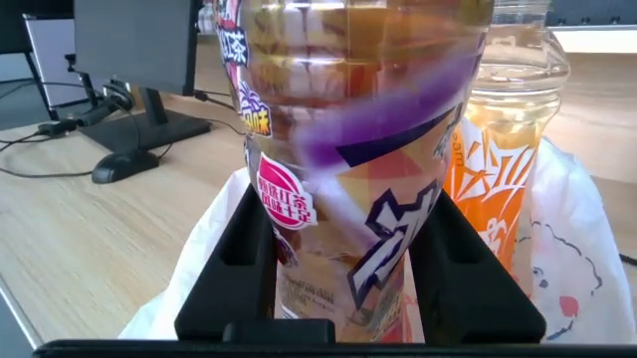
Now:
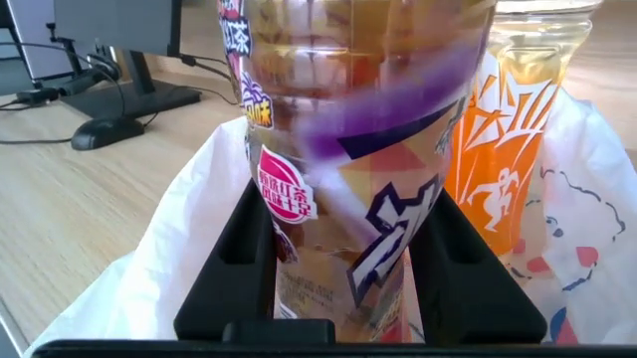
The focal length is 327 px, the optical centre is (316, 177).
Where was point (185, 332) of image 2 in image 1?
on the gripper
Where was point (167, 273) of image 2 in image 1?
hidden
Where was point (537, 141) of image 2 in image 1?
[521, 195]
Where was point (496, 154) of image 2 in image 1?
[483, 206]
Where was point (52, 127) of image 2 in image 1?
[72, 160]
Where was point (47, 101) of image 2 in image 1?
[66, 132]
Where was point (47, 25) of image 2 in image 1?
[66, 56]
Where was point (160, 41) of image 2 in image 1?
[176, 81]
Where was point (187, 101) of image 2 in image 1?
[198, 132]
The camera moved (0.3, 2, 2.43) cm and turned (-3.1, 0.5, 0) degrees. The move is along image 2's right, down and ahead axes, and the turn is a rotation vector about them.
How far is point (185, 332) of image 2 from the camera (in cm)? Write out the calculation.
In image 1: it moves with the camera, so can't triangulate
Estimated depth ≈ 6.5 cm
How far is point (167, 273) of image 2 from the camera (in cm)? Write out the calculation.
In image 1: hidden, so can't triangulate
Estimated depth ≈ 15.5 cm
